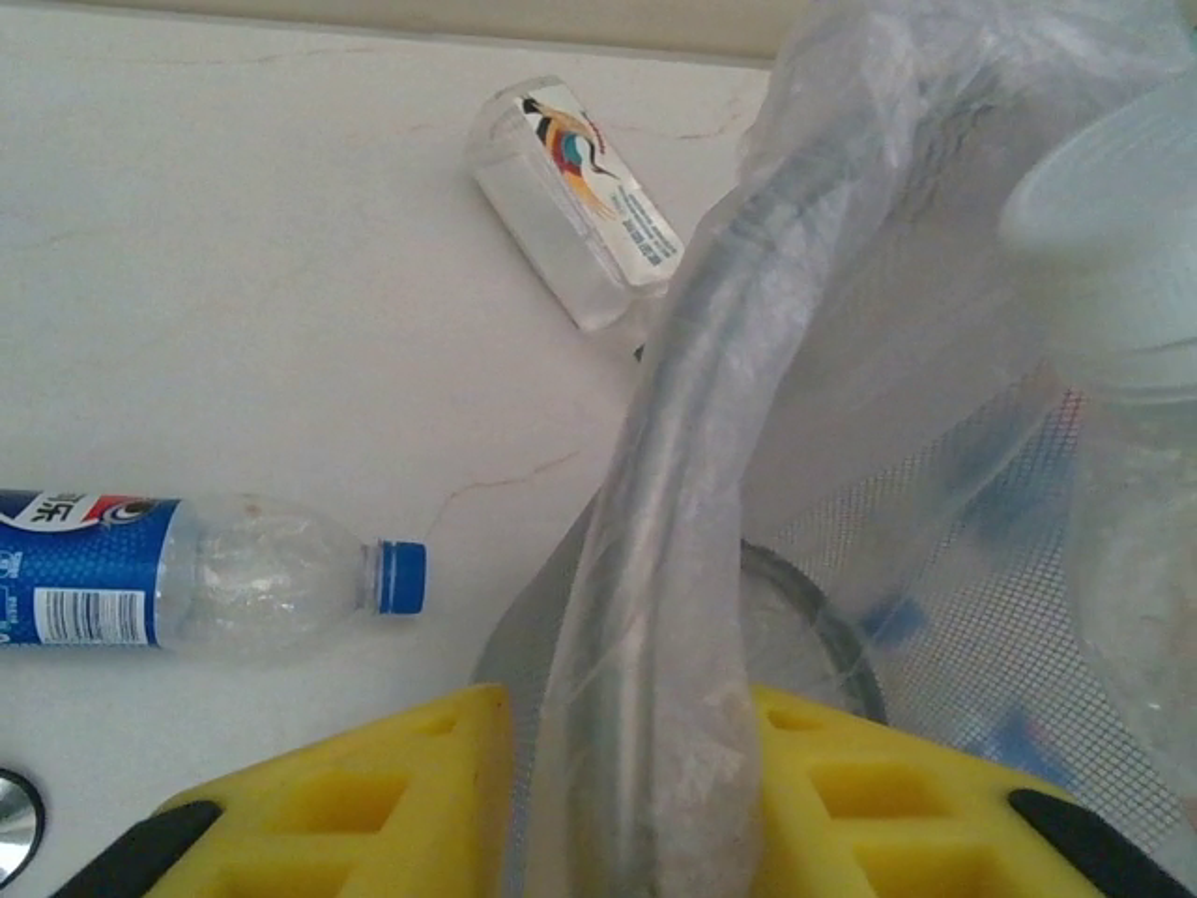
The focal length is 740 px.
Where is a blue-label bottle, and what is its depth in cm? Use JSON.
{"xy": [186, 592], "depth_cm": 26.4}
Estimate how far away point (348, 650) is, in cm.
32.0
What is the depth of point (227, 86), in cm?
39.7
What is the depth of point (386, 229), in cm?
39.7
